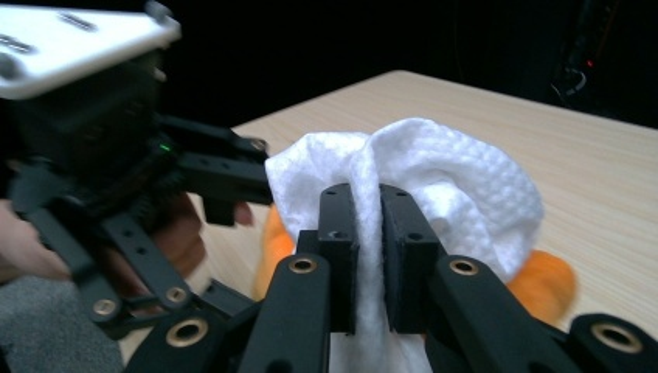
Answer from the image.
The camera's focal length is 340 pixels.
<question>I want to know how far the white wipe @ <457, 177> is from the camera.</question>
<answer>0.105 m.</answer>
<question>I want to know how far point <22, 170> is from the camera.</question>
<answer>0.136 m.</answer>
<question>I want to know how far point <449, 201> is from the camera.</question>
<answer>0.098 m.</answer>
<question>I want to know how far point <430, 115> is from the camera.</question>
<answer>0.512 m.</answer>
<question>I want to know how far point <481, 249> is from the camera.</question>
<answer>0.100 m.</answer>
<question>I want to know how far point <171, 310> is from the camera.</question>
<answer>0.118 m.</answer>
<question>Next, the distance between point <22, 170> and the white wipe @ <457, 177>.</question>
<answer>0.168 m.</answer>
